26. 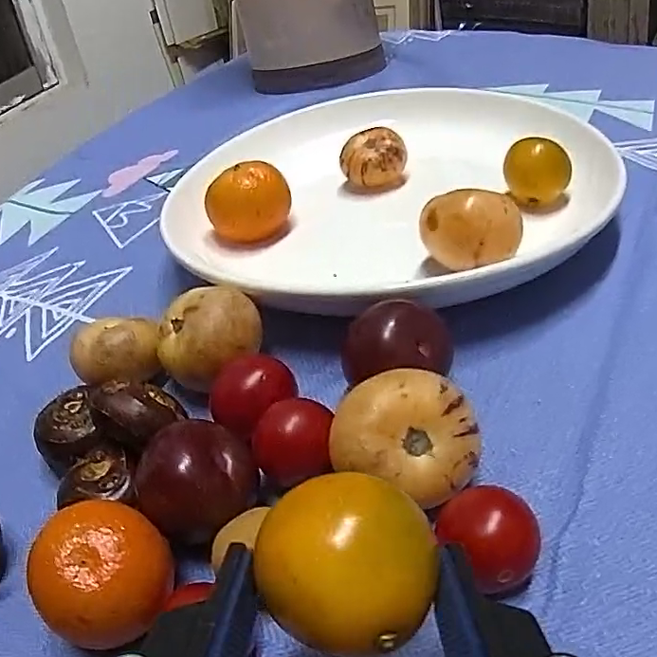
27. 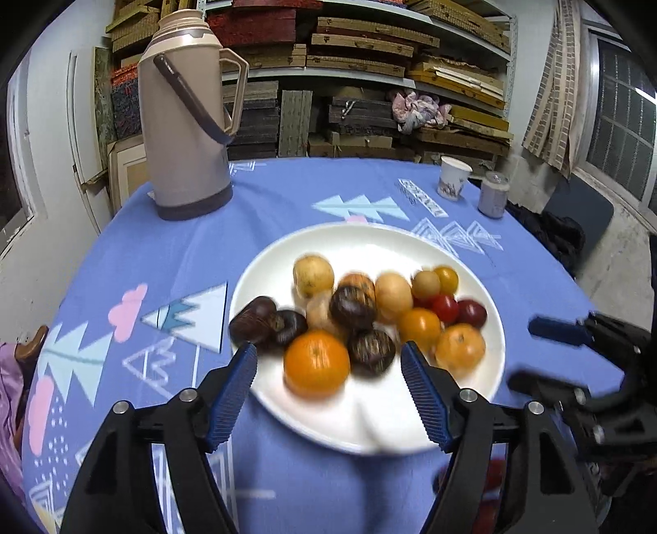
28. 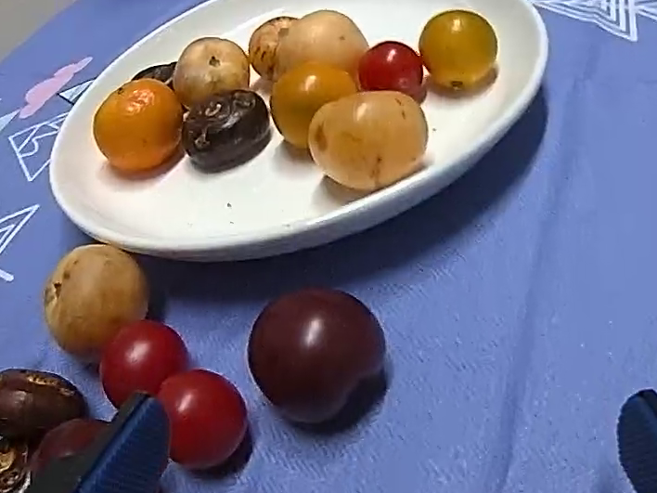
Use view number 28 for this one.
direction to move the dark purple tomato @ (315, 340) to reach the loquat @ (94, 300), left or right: left
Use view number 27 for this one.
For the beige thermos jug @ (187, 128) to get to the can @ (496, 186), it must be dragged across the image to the right.
